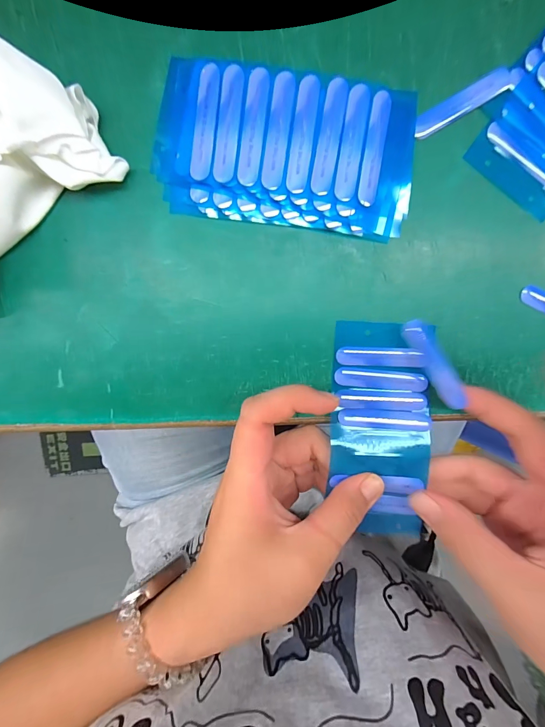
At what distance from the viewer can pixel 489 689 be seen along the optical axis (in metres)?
0.166

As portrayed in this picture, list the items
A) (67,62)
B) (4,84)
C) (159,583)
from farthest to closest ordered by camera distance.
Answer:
(159,583) → (67,62) → (4,84)

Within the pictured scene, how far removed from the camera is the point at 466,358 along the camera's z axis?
183 millimetres

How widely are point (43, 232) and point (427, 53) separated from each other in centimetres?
21.2

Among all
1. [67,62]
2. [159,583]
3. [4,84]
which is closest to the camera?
[4,84]

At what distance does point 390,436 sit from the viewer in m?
0.184

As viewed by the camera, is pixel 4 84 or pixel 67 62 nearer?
pixel 4 84

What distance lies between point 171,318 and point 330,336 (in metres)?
0.086

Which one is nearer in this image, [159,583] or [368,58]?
[368,58]

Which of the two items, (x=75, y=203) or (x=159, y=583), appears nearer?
(x=75, y=203)

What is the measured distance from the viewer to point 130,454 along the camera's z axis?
323 millimetres

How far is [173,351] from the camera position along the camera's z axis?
0.180 meters

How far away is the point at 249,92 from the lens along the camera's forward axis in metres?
0.155

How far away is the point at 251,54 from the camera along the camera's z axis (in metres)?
0.163

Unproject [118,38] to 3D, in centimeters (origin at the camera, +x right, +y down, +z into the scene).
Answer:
(-7.5, -15.7, 16.1)

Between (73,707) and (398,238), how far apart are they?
338 mm

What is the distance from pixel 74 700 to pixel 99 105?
34.2 centimetres

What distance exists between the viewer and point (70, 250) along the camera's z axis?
0.175 meters

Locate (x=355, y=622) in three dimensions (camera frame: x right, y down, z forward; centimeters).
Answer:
(4.9, 15.4, 19.8)

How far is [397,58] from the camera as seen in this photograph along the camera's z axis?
0.164m

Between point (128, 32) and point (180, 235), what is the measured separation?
0.318 feet

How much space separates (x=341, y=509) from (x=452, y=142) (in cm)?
19.3

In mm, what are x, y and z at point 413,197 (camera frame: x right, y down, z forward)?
(72, -85, 171)
